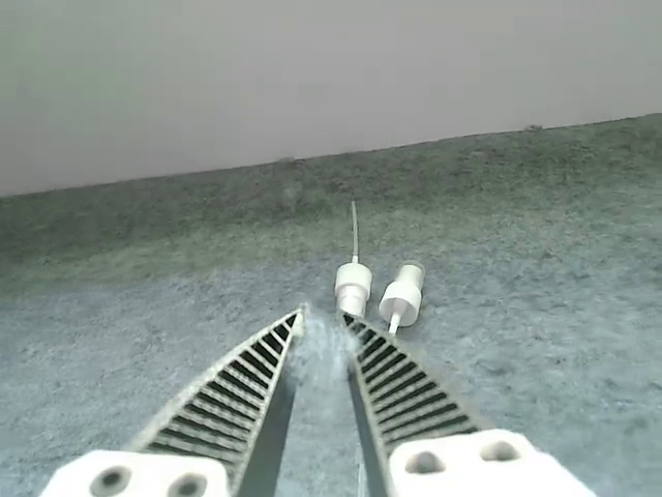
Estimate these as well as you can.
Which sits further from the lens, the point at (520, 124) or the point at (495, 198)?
The point at (520, 124)

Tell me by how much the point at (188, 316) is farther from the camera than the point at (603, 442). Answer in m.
Approximately 0.097 m

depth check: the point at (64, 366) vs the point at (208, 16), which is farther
The point at (208, 16)

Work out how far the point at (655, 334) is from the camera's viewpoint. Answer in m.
Approximately 0.253 m

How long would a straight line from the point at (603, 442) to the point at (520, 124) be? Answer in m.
Approximately 0.326 m

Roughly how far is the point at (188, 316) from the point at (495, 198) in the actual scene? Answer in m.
Approximately 0.250 m

